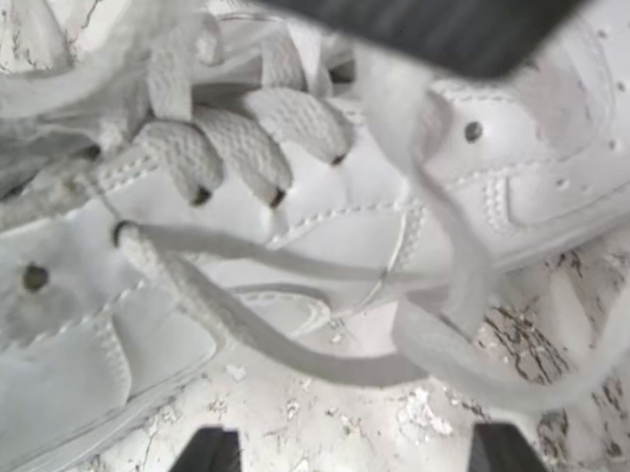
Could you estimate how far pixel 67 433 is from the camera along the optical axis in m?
0.126

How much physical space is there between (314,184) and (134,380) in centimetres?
5.0

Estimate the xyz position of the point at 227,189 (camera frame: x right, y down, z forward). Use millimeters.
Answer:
(-15, -8, 101)

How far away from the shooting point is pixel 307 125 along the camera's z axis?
0.101m

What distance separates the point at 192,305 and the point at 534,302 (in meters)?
0.107

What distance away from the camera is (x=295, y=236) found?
0.110m

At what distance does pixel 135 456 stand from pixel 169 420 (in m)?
0.015

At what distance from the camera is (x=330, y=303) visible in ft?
0.421

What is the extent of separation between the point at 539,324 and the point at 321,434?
0.070 metres

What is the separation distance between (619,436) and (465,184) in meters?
0.092

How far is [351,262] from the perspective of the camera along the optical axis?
0.117 meters

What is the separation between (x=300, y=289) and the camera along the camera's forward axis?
0.389ft

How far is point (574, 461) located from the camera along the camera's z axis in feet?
0.547

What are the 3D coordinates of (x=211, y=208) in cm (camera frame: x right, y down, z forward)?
(-1.7, -0.5, 10.2)

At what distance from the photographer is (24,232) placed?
9.4 cm

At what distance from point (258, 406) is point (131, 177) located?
11.2 centimetres

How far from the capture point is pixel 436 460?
0.176 meters

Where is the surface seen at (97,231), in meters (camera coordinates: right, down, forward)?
(-0.034, -0.002, 0.097)
